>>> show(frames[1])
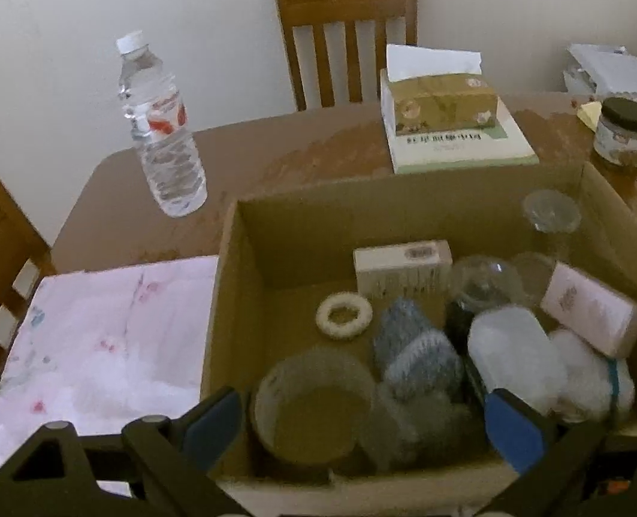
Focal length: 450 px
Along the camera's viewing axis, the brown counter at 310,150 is 57.5 cm out.
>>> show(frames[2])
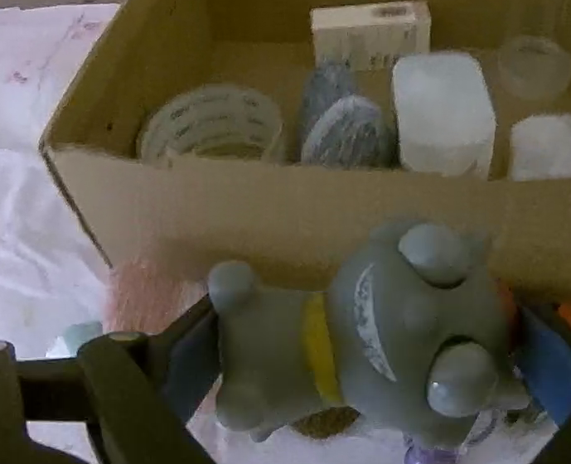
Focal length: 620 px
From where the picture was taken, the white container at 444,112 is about 26.7 cm away.
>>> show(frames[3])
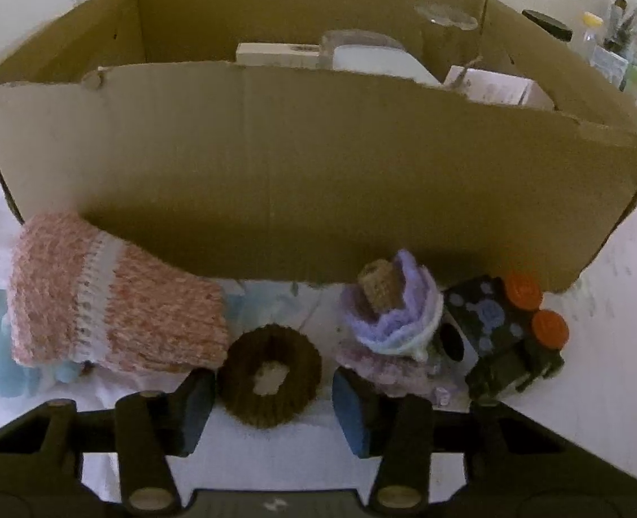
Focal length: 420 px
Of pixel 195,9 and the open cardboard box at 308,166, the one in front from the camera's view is the open cardboard box at 308,166.
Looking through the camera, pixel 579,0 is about 103.6 cm away.
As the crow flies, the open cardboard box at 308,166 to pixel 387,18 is 22.7 cm.
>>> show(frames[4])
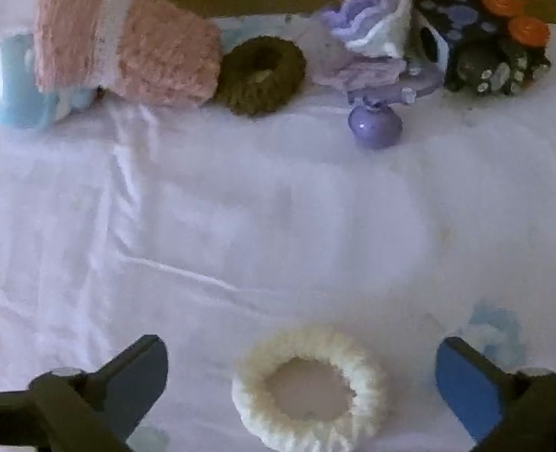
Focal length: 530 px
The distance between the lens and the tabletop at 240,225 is 19.5 cm.
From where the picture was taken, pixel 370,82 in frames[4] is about 20.5 cm away.
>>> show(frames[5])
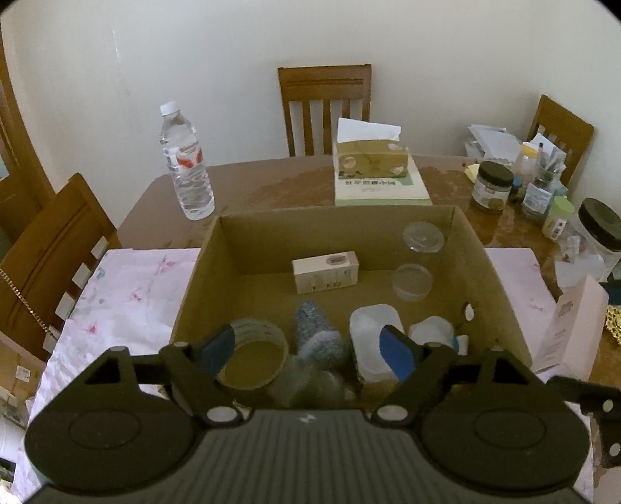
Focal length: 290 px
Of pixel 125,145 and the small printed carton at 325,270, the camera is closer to the small printed carton at 325,270.
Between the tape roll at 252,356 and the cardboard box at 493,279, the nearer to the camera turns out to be the cardboard box.
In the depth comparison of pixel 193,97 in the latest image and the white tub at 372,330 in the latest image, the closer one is the white tub at 372,330 in the latest image.
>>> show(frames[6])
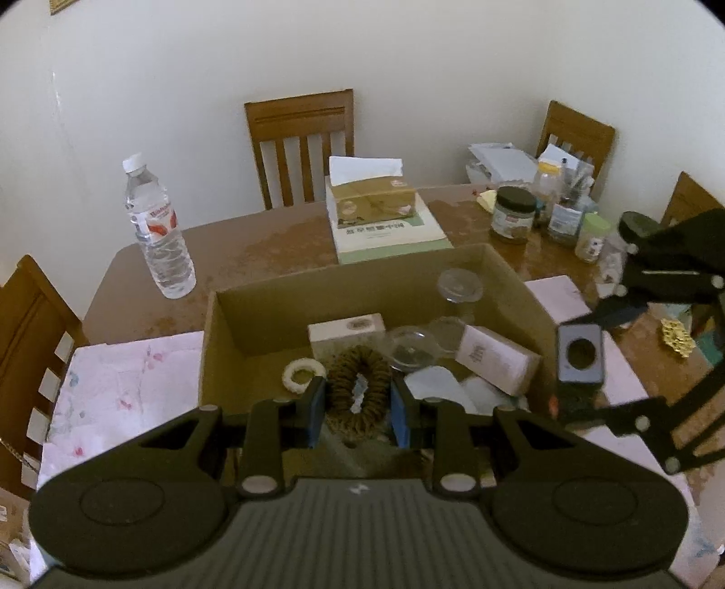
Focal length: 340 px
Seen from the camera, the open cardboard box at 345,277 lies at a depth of 32.8 cm.
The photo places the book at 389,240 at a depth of 50.0 cm.
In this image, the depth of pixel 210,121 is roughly 100.5 cm.
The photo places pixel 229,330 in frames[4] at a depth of 17.5 cm.
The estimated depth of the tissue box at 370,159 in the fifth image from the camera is 48.5 cm.
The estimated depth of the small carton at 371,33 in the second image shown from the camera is 38.4 cm.
